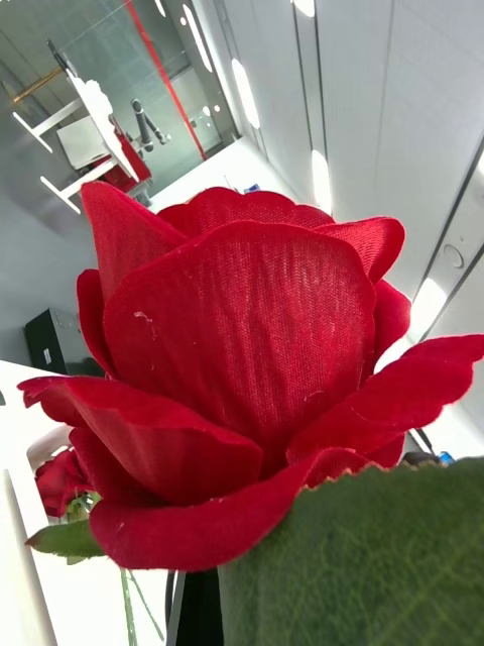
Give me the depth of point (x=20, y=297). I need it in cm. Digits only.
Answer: 226.9
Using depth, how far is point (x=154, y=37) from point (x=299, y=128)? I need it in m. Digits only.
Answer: 2.386
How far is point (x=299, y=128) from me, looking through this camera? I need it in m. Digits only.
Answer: 4.990
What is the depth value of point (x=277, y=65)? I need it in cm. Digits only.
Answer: 457.3
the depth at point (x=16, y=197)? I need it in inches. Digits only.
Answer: 120.9
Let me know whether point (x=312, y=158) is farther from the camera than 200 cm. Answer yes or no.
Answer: yes
